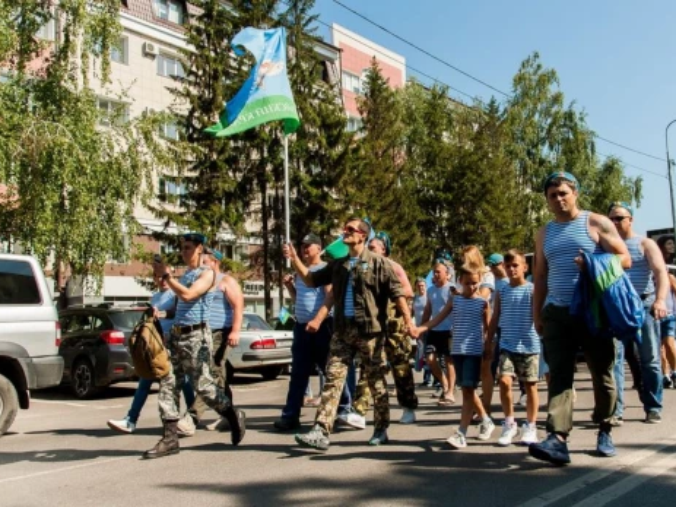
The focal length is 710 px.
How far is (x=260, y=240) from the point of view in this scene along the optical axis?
2800 cm

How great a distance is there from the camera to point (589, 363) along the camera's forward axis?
4.92m

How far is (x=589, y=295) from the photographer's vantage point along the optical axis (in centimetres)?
461

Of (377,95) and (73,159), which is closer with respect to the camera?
(73,159)

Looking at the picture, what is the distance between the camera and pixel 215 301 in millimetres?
7000

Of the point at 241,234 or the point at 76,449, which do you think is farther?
the point at 241,234

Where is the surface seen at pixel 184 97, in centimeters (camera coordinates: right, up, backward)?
(-527, 539, -2476)

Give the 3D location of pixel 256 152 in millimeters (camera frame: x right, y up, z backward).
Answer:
(-2964, 3672, -25980)

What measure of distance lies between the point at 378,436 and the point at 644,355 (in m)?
2.74

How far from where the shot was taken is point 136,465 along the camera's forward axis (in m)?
5.75

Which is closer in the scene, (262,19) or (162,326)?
(162,326)

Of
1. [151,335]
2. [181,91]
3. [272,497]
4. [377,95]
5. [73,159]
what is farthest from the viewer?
[377,95]

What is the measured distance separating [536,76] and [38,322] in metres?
39.2

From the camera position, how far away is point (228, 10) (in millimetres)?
25915

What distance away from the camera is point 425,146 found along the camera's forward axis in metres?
37.0

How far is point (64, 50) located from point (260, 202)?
10312 millimetres

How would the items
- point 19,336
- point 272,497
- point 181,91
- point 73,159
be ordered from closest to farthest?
point 272,497 < point 19,336 < point 73,159 < point 181,91

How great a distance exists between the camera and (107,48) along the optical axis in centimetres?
1897

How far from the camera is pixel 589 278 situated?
459cm

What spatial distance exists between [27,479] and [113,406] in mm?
5181

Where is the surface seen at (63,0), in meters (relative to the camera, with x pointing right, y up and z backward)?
(-6.90, 6.37, -18.27)

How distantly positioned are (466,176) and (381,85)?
6.30 metres

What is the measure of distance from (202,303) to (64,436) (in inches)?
105
